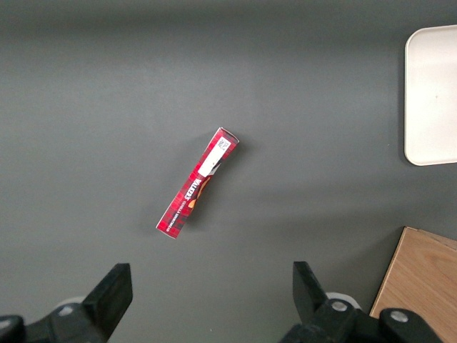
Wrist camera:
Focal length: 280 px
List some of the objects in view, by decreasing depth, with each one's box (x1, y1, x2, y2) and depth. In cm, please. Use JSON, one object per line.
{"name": "white plastic tray", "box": [405, 25, 457, 166], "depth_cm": 53.8}
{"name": "red plaid box", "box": [156, 127, 239, 239], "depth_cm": 47.4}

